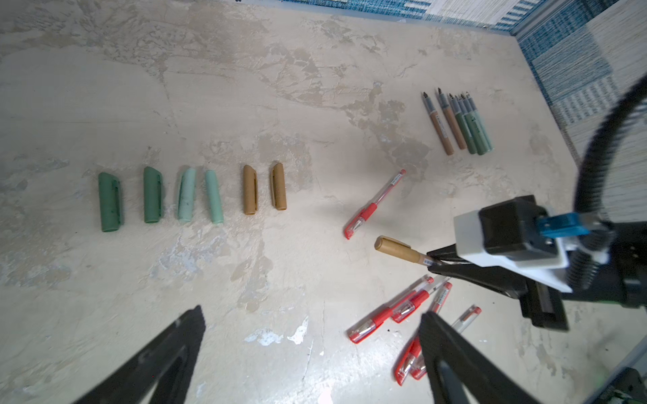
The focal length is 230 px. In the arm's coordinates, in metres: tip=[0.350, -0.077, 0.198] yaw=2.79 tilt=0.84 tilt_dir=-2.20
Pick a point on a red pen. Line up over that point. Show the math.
Red pen: at (360, 219)
Where the gripper would land: (262, 296)
Gap right in the image ~ 0.129 m
Gap up in the image ~ 0.091 m
Image right, in the arm's axes = (cos(yaw), sin(yaw)) = (cos(2.79), sin(2.79)) = (-0.939, 0.344)
Image up, in the arm's axes = (-sin(yaw), cos(yaw)) = (-0.344, -0.939)
Move = gap right * image right + gap up * image up = 0.129 * (-0.939, 0.344) + 0.091 * (-0.344, -0.939) = (-0.152, -0.041) m
New position = tip + move = (0.350, -0.077) + (-0.152, -0.041) = (0.198, -0.118) m
Distance to move = sqrt((-0.152)**2 + (-0.041)**2) = 0.157 m
Already lined up (within 0.02 m)? 0.157 >= 0.02, so no
